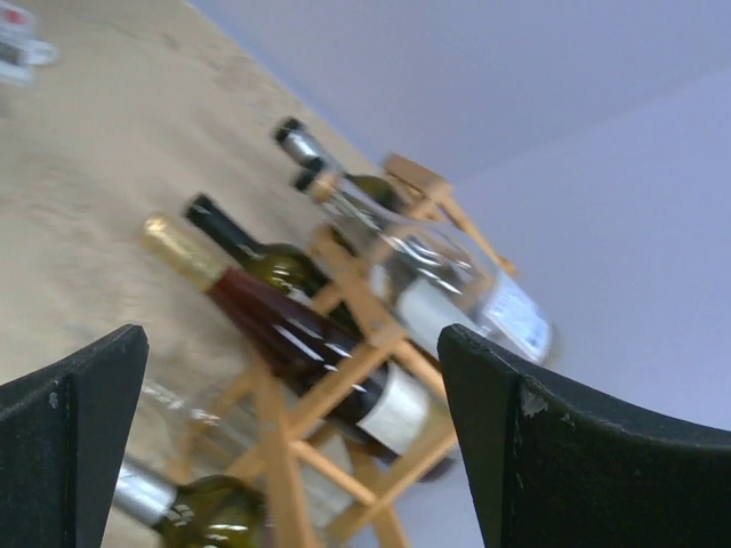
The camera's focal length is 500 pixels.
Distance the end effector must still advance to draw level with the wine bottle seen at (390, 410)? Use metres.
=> 0.084 m
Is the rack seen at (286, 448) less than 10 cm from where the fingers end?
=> No
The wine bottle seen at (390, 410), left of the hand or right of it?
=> Right
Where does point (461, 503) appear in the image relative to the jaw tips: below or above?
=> Below
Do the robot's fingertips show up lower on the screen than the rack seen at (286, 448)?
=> No
